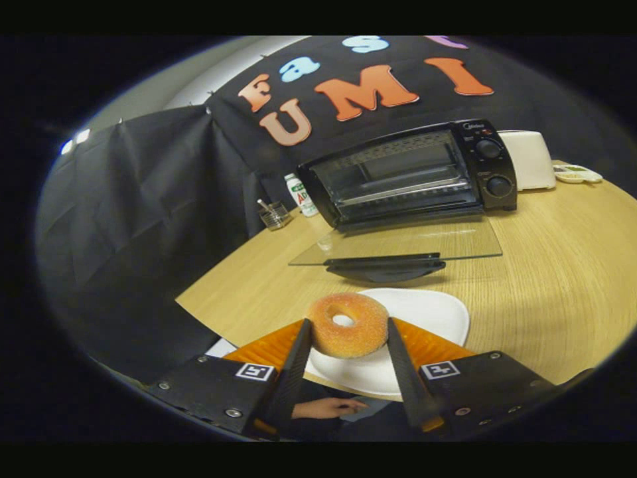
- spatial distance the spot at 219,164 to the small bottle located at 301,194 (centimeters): 61.6
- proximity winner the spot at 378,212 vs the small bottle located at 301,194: spot at 378,212
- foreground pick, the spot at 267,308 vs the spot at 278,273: spot at 267,308
